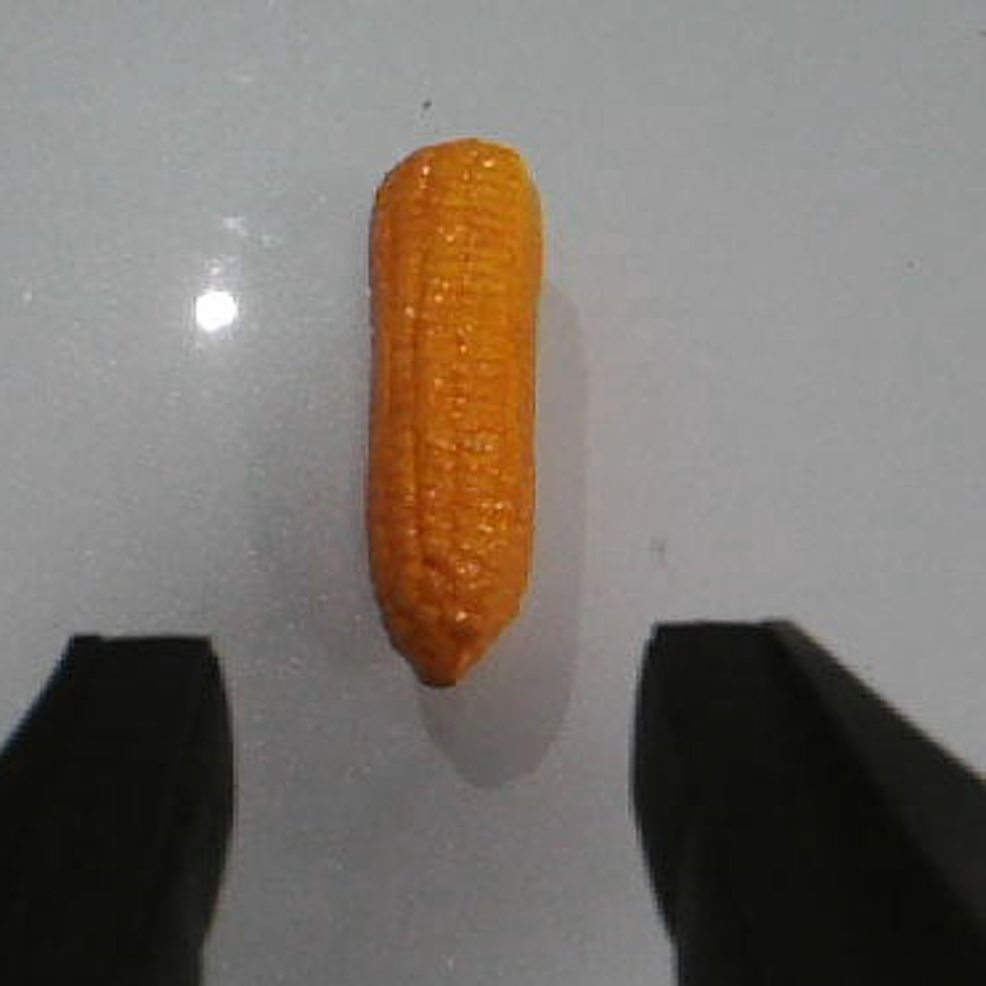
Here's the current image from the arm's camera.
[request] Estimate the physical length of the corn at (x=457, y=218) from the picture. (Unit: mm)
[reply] Roughly 132 millimetres
